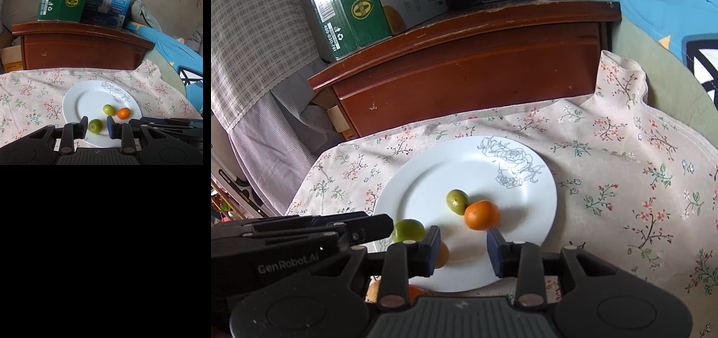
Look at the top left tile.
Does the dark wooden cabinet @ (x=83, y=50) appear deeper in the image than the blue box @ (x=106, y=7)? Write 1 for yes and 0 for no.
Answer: 0
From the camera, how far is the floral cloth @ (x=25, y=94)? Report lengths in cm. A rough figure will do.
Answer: 23 cm
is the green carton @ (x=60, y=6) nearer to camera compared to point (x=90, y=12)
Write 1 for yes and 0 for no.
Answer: 1
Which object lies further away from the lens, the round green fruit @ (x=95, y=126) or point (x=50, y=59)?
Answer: Point (x=50, y=59)
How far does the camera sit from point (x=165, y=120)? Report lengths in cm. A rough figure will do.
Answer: 16 cm
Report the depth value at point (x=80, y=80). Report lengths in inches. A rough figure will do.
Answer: 12 in
